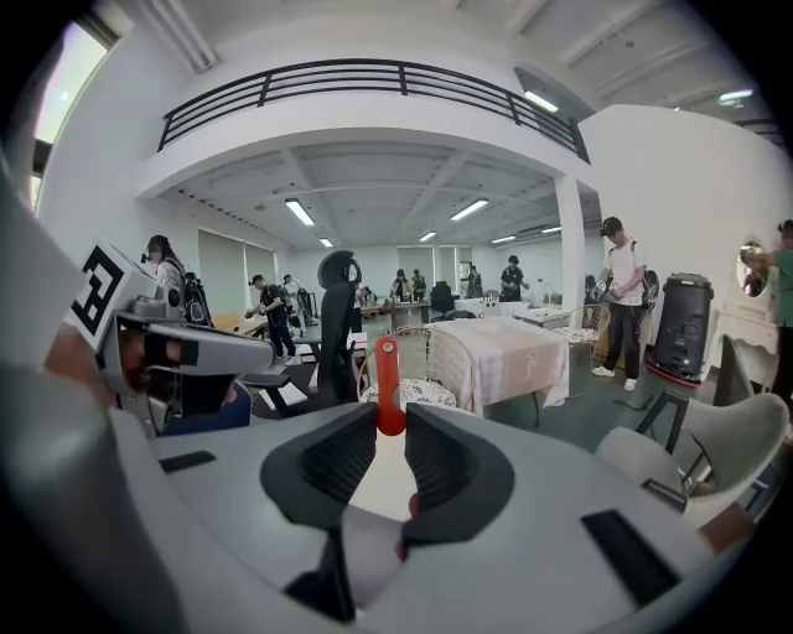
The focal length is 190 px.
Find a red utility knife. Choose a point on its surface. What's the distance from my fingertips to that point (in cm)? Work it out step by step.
Where the fingertips would meet: pixel (384, 400), depth ≈ 10.7 cm
Red utility knife: pixel (390, 388), depth ≈ 8.6 cm
Forward = object depth - fingertip depth = 8.6 - 10.7 = -2.1 cm
Right of the fingertips ≈ 0.5 cm
Down from the fingertips ≈ -1.7 cm
Distance = sqrt(forward^2 + right^2 + down^2) = sqrt((-2.1)^2 + 0.5^2 + (-1.7)^2) = 2.7 cm
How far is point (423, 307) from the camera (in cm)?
400.0
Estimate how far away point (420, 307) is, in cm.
400.3
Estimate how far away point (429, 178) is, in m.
2.533
